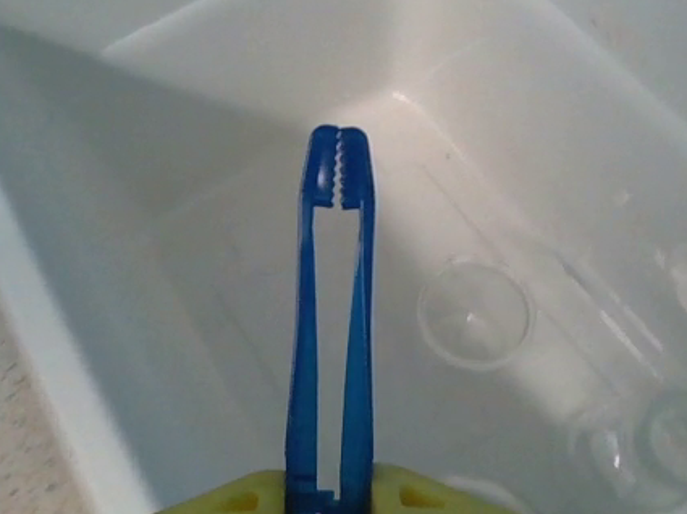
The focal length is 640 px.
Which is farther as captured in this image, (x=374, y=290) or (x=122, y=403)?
(x=374, y=290)

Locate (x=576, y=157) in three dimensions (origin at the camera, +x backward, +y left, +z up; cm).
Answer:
(-27.7, -10.0, 4.3)

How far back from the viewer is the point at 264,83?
1.056 ft

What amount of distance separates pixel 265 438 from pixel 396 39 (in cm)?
22.4

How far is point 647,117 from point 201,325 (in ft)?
0.75

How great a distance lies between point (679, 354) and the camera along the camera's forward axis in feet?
0.94

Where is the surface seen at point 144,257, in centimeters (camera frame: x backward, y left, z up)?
(-35.1, 11.2, 0.0)

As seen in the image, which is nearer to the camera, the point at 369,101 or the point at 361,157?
the point at 361,157

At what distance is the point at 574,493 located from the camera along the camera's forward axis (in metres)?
0.29

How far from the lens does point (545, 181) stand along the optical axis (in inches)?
11.99

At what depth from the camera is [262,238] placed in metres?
0.35

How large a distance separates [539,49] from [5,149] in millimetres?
209

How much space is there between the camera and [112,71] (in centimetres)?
26.2

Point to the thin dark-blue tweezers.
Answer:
(332, 307)

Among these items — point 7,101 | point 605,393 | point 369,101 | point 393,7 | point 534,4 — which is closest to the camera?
point 7,101

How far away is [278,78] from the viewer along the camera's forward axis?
1.075 feet

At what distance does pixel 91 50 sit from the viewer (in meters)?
0.25

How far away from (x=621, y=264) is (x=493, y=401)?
8.7cm
